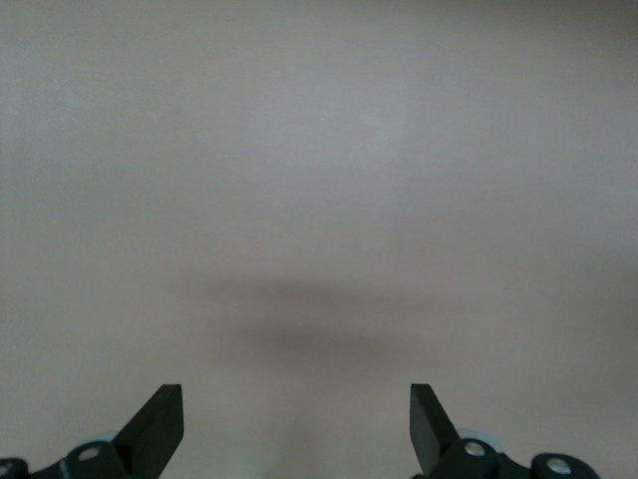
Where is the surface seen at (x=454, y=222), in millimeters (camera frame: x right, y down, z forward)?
(208, -34, 609)

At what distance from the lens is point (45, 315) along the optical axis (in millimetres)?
657

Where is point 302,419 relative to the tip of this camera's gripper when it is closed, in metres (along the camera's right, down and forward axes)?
(-0.023, 0.241, 0.501)

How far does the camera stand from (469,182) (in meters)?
0.600

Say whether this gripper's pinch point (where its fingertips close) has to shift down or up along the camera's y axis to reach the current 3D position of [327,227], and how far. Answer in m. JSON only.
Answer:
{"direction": "up", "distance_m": 0.089}

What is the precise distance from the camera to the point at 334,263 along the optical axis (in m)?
0.625

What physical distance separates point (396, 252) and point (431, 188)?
11.5 centimetres

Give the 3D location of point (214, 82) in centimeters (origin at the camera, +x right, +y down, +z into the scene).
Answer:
(-16.6, -24.9, 59.4)

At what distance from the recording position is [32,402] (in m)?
0.680

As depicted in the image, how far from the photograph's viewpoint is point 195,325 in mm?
649

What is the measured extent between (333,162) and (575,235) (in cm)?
39.9

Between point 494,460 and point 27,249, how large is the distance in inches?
30.15

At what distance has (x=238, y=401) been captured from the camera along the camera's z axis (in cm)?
66.5

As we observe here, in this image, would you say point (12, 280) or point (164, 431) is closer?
point (164, 431)

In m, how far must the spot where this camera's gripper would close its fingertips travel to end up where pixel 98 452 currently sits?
0.079

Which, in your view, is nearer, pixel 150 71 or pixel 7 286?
pixel 150 71

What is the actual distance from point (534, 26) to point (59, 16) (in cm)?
71.7

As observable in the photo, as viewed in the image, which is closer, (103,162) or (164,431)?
(164,431)

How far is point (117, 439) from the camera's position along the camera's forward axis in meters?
0.112

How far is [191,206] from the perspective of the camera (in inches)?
24.47

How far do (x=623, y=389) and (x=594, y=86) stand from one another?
0.490 m

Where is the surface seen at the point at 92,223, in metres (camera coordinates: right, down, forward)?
(-0.378, -0.034, 0.631)

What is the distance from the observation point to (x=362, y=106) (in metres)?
0.590

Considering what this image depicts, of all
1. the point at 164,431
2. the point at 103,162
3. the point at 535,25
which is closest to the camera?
the point at 164,431

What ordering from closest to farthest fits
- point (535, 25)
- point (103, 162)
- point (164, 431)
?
1. point (164, 431)
2. point (535, 25)
3. point (103, 162)

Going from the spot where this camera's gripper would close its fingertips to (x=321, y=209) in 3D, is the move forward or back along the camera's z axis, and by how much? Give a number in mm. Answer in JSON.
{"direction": "forward", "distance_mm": 450}

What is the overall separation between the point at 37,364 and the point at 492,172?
83.1 cm
